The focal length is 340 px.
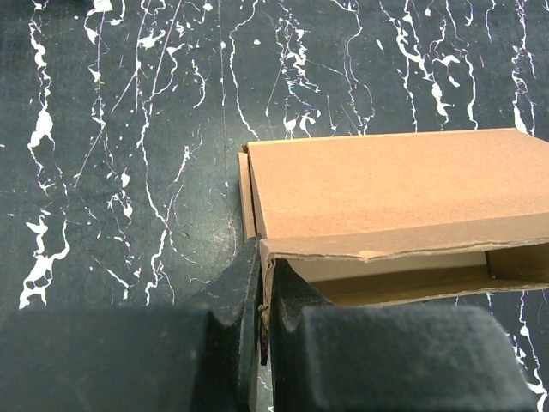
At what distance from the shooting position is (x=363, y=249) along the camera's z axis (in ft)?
0.336

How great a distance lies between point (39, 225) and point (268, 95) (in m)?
0.182

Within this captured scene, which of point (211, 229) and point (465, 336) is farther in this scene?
point (211, 229)

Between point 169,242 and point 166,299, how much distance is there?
37 mm

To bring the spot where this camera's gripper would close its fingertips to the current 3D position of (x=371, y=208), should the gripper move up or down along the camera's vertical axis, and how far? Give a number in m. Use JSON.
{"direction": "up", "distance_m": 0.019}

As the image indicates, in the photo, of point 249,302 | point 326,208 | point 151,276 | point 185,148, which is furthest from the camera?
point 185,148

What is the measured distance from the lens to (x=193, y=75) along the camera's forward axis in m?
0.251

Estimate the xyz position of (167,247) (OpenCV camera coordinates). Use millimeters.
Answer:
(-67, 26, 224)

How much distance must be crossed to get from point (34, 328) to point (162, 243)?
19.8 cm

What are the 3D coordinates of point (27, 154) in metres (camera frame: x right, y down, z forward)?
(-0.163, -0.036, 0.226)

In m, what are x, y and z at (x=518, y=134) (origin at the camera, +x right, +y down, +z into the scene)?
(0.151, -0.045, 0.200)

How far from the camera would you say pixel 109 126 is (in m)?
0.236

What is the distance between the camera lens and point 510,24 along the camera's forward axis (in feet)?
0.976

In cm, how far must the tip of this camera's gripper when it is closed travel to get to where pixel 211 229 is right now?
8.9

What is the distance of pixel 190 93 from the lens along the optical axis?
0.248 m

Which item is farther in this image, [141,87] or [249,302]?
[141,87]

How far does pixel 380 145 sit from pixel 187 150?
0.430ft

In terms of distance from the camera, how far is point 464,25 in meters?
0.291

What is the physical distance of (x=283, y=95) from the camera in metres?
0.257

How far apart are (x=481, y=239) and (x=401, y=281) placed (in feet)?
0.414

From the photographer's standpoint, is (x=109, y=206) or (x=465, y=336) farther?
(x=109, y=206)

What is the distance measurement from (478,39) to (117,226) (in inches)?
13.05

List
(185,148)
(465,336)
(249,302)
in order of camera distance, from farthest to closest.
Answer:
(185,148) → (249,302) → (465,336)

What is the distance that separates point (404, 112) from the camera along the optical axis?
266 millimetres

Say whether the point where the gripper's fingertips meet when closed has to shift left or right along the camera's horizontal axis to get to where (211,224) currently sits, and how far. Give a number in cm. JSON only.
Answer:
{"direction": "left", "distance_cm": 3.7}

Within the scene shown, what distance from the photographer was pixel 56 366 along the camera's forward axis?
30 mm

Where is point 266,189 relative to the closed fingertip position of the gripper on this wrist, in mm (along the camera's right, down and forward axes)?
(1, -27, 3)
